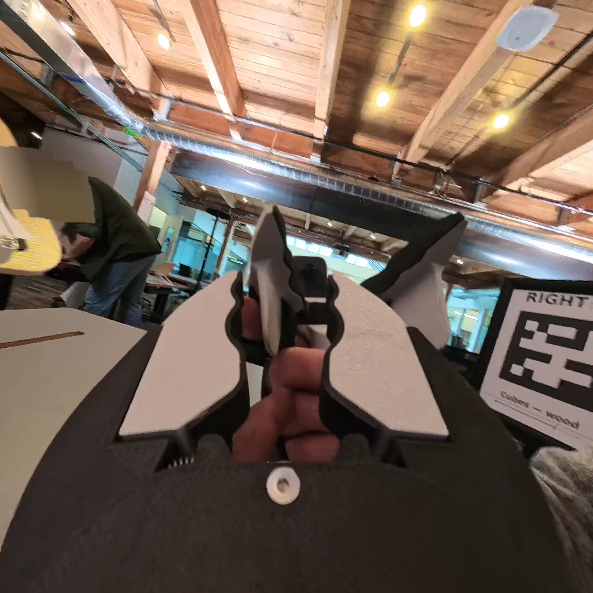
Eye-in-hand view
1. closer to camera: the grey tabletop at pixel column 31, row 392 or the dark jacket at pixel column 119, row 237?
grey tabletop
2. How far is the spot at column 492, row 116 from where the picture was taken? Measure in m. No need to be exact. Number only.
2.8
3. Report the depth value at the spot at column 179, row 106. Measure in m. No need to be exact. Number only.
4.2
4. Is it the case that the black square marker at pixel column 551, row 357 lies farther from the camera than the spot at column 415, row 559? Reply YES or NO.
YES
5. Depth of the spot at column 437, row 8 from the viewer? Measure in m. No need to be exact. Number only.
2.1
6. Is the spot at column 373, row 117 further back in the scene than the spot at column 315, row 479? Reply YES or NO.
YES
